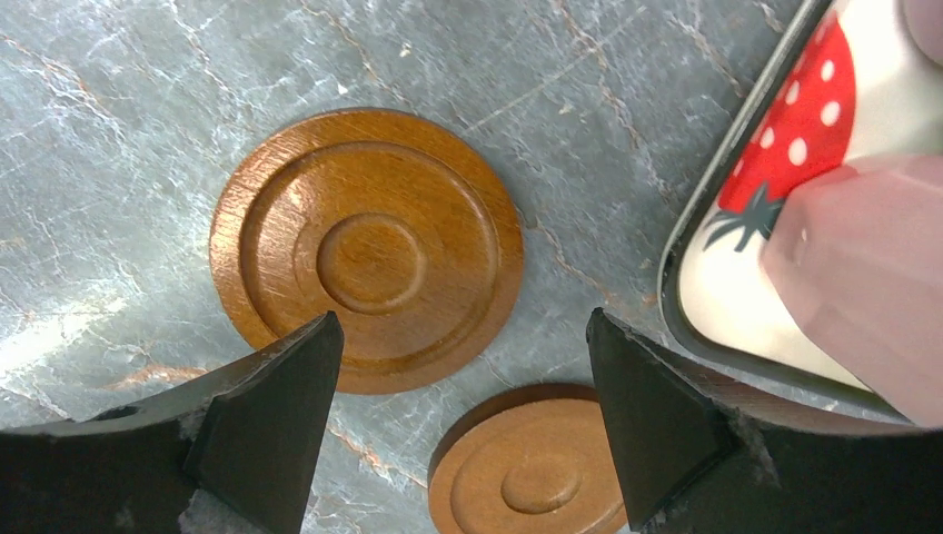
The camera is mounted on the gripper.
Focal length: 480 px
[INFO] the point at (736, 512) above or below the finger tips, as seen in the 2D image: below
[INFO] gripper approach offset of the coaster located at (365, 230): 0.037 meters
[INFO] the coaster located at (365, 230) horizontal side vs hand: left
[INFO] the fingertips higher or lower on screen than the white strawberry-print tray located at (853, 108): lower
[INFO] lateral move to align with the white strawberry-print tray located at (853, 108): 0.145 meters right
